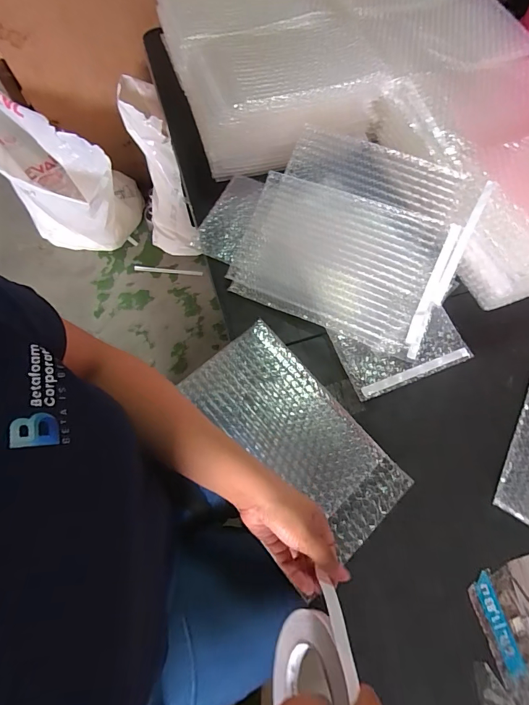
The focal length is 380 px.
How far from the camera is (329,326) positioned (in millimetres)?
565

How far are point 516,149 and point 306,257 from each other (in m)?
0.341

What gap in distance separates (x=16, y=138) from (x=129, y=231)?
1.469 feet

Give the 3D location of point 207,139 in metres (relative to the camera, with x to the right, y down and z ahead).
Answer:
(-0.102, -0.382, 0.636)

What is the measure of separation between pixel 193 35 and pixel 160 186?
0.664 metres

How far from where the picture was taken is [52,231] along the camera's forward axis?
1302 millimetres

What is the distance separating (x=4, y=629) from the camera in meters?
0.228

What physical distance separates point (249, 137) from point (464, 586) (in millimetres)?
695

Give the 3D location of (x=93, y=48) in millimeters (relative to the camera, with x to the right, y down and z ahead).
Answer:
(-468, -834, 944)

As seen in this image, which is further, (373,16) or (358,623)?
(373,16)

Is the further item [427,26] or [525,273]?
[427,26]

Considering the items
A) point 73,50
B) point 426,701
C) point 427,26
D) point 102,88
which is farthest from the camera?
point 102,88

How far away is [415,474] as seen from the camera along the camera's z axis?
52.1 centimetres

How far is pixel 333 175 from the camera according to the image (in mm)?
559

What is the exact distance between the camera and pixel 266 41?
0.609 metres

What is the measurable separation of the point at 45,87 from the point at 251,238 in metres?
0.953

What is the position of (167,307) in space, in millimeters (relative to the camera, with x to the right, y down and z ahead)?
(-360, -182, 1412)

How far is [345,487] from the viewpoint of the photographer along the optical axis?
50.9cm

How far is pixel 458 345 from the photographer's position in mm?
570

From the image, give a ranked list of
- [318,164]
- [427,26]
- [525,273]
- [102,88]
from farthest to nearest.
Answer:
[102,88], [427,26], [318,164], [525,273]

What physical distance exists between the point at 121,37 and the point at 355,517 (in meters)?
1.226

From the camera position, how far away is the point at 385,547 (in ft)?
1.597

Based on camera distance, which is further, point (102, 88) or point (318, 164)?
point (102, 88)
